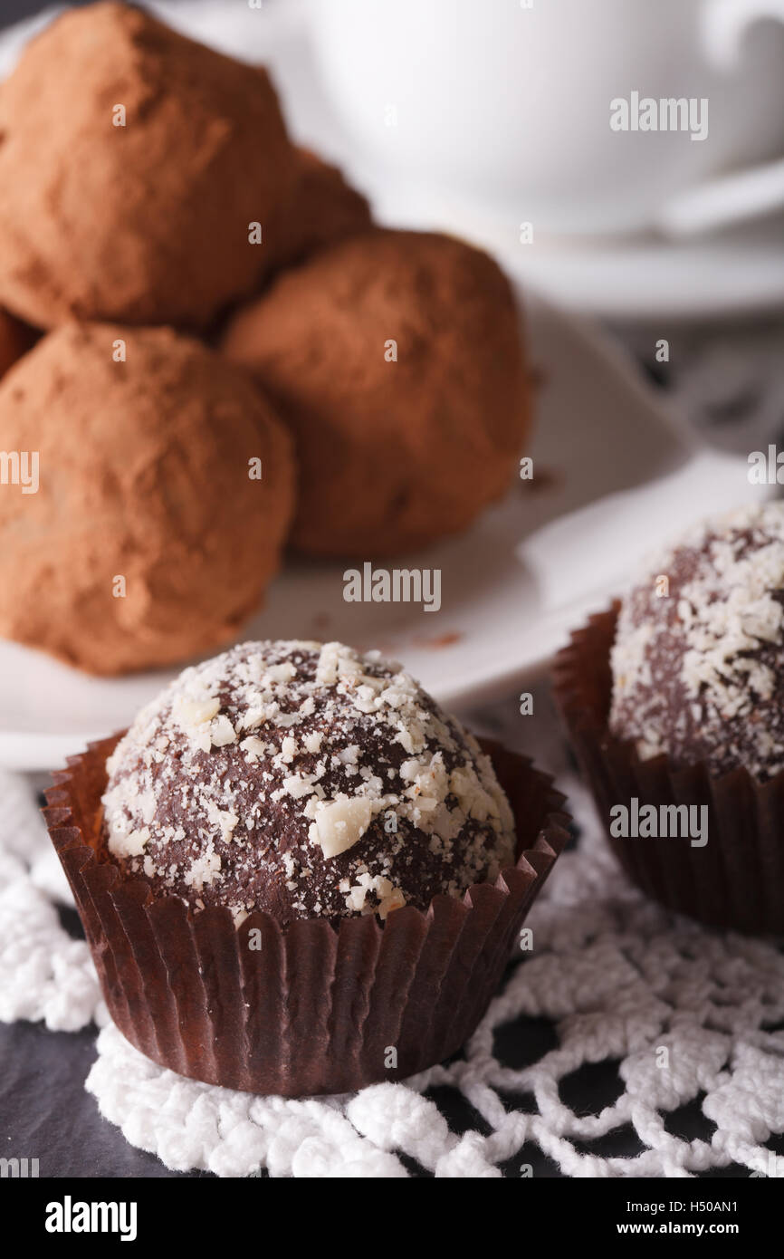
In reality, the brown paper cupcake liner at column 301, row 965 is 3.3 cm wide.
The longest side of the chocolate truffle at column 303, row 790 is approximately 3.3 cm.
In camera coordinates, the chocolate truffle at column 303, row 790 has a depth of 17.7 cm.
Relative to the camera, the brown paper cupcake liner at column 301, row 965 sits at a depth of 17.5 cm.
